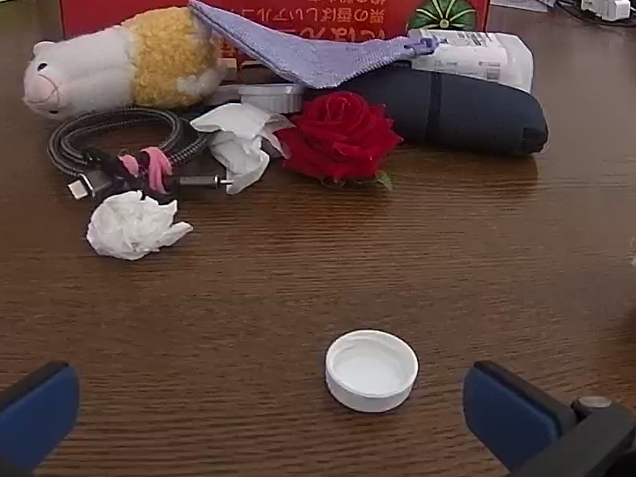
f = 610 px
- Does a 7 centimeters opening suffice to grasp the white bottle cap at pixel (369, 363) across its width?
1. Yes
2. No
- 1.
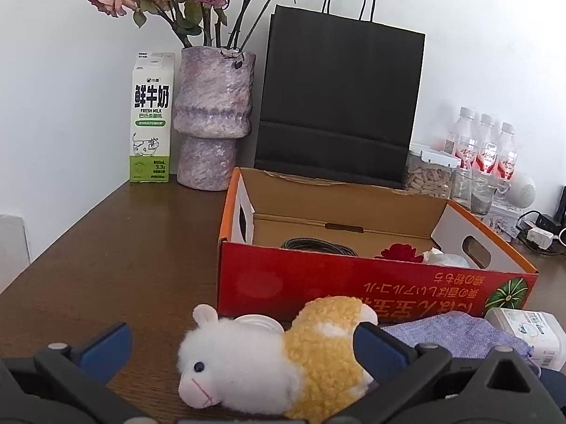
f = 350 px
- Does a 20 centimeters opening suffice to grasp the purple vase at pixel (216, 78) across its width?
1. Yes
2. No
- 1.
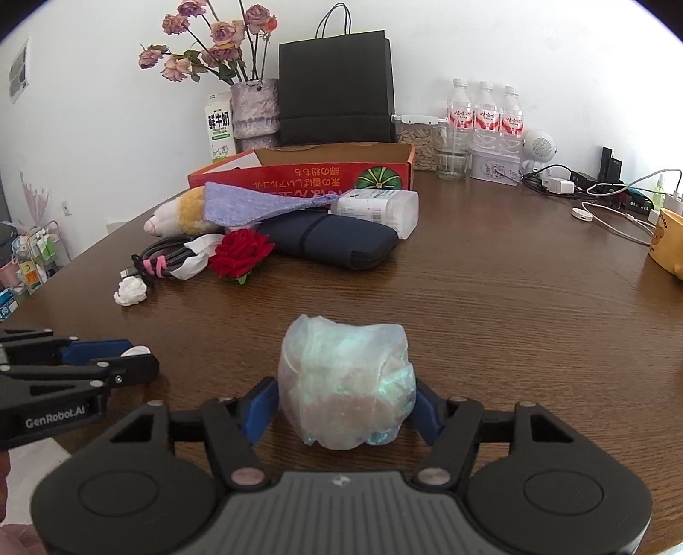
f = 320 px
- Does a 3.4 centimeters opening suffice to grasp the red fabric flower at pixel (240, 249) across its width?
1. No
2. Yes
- 1.
